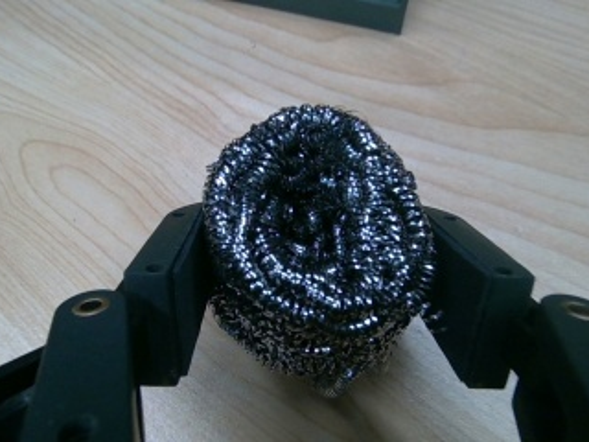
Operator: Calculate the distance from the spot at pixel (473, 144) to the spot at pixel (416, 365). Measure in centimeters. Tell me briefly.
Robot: distance from the spot at pixel (473, 144) to the spot at pixel (416, 365) is roughly 8.3 cm
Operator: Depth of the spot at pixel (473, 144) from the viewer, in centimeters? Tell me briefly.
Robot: The camera sees the spot at pixel (473, 144) at a depth of 14.9 cm.
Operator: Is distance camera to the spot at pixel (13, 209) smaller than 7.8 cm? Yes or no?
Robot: no
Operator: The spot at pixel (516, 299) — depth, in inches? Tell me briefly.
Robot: In this image, the depth of the spot at pixel (516, 299) is roughly 2.9 in.
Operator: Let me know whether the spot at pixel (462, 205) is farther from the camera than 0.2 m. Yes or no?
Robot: no
